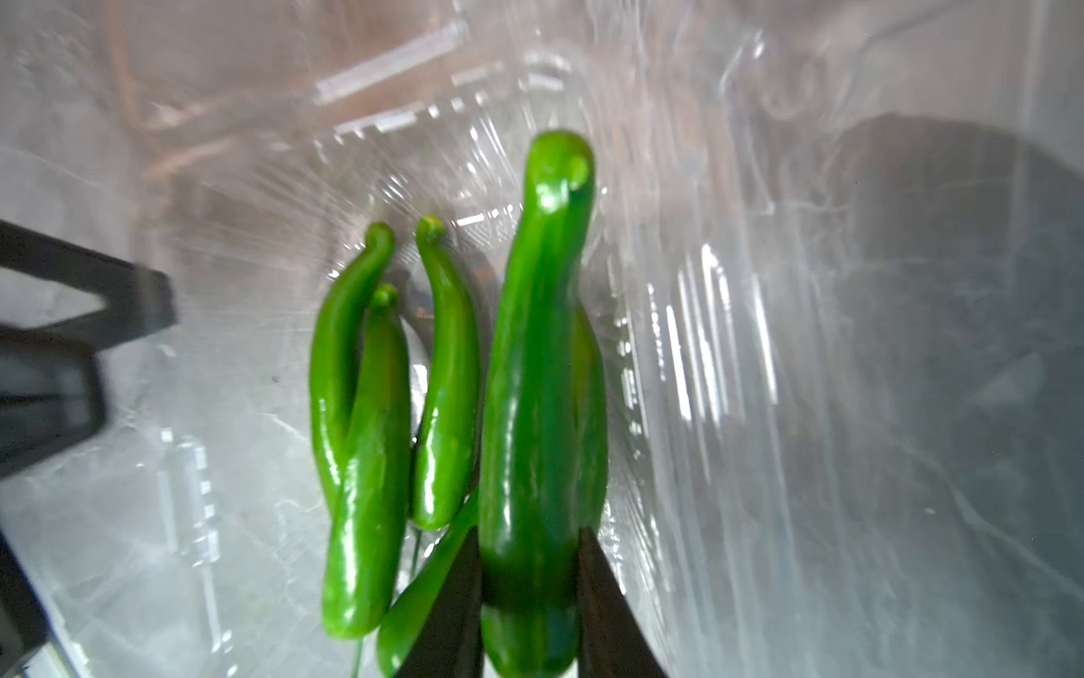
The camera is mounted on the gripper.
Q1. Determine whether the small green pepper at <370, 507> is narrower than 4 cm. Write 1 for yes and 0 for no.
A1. 1

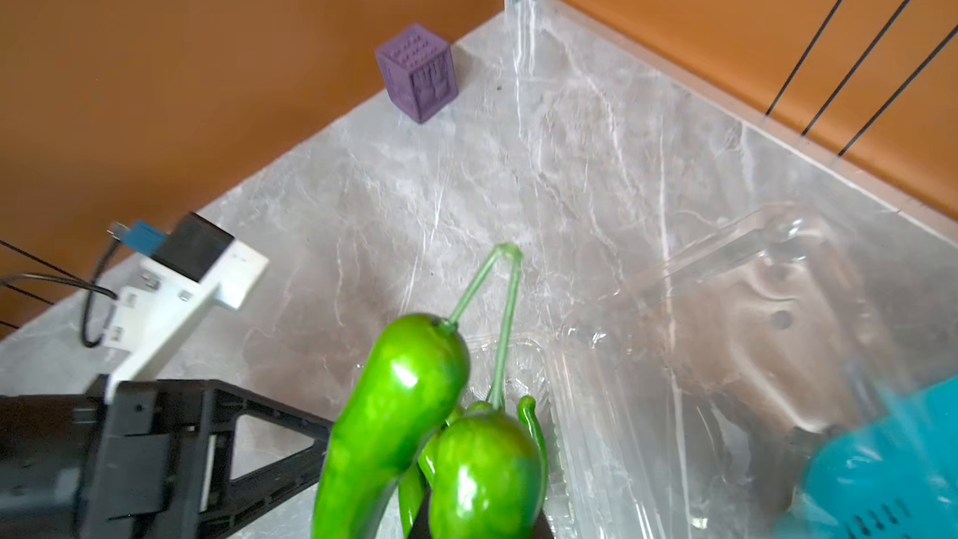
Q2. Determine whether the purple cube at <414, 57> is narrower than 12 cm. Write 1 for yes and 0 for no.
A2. 1

